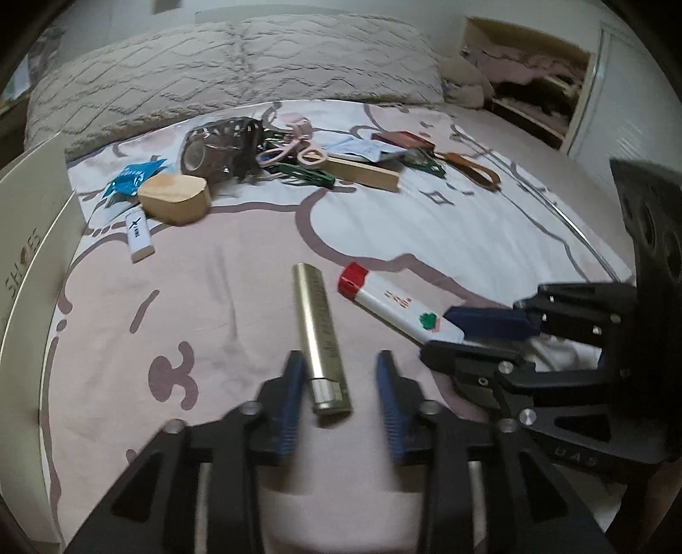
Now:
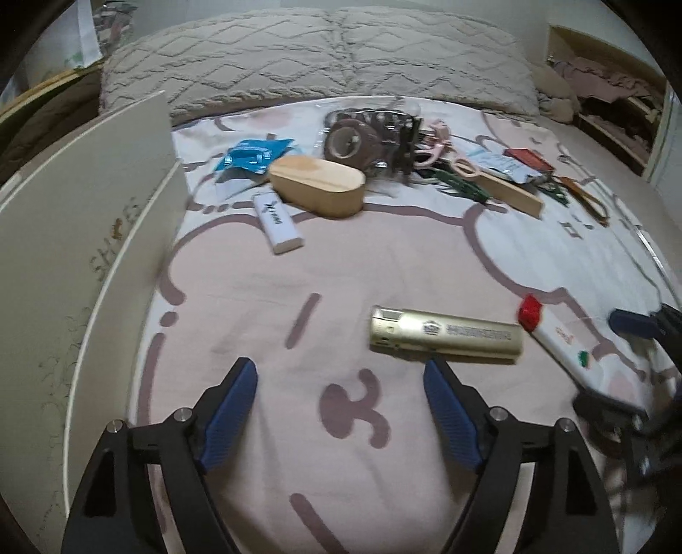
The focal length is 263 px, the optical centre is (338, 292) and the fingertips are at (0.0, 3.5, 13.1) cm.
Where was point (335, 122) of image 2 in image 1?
[191, 138]
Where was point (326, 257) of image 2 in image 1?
[168, 258]
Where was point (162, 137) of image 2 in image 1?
[58, 175]
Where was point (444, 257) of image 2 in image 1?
[266, 242]
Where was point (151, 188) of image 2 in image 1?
[49, 220]
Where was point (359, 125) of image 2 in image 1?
[205, 137]
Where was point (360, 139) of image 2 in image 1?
[204, 151]
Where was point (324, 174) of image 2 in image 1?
[175, 187]
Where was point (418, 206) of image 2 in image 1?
[257, 201]
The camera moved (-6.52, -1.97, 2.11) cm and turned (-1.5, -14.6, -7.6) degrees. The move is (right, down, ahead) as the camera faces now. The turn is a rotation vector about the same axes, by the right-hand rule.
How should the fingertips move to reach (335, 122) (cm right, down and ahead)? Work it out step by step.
Match in image 1: (191, 138)
Lens distortion: too large to triangulate
Depth ≈ 18.6 cm
Right of the camera ≈ -0.2 cm
Down from the camera ≈ -14.2 cm
From the fingertips = (right, down, depth) - fingertips = (-0.2, -14.2, 18.6) - (0.0, 3.5, 13.1) = (-0.2, -17.7, 5.5) cm
Would closing now pinch that exact spot? no
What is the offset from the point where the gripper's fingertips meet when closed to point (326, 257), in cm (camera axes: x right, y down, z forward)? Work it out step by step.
Match in image 1: (168, 258)
Lens distortion: too large to triangulate
Depth ≈ 16.0 cm
Right of the camera = (x - centre x) × depth / focal length = (326 - 338) × 16.0 / 263 = -0.7 cm
Down from the camera = (y - centre y) × depth / focal length = (257 - 292) × 16.0 / 263 = -2.1 cm
From the fingertips = (right, down, depth) - fingertips = (-0.7, -2.1, 16.0) - (0.0, 3.5, 13.1) = (-0.7, -5.6, 2.9) cm
Would closing now pinch that exact spot? no
